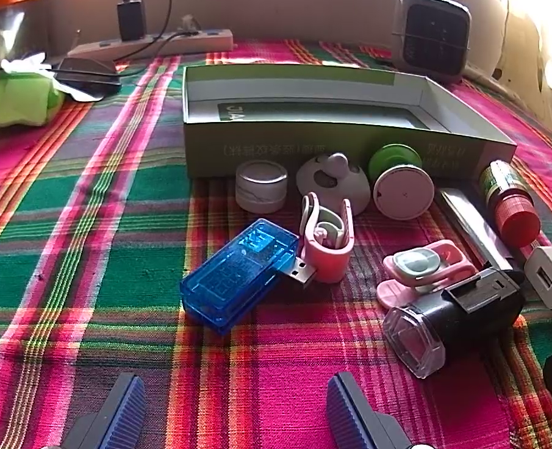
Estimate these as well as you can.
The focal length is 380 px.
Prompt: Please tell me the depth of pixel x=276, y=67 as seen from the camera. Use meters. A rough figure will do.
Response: 0.32 m.

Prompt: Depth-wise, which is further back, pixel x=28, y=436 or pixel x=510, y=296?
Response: Pixel x=510, y=296.

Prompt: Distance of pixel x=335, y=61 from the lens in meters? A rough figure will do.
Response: 0.52 m.

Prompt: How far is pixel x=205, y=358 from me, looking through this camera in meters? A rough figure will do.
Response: 0.13 m.

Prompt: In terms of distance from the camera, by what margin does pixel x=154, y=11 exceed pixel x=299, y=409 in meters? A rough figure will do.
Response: 0.49 m.

